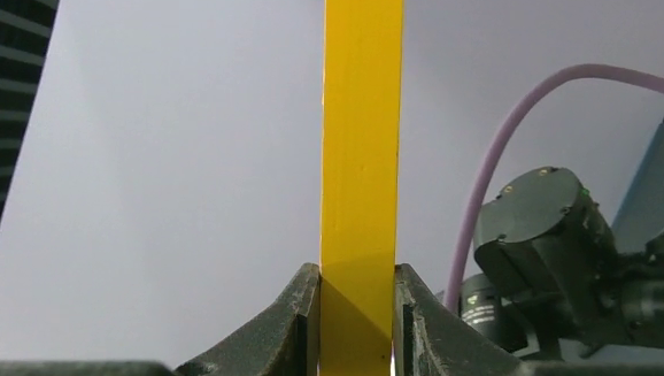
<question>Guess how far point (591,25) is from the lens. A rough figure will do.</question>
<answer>Approx. 74 cm</answer>
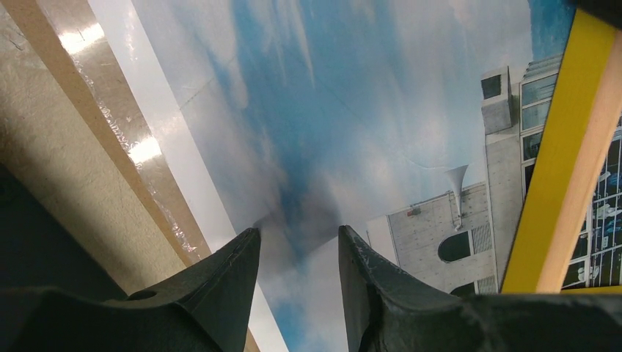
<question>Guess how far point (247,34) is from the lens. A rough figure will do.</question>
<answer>Approx. 12 cm</answer>
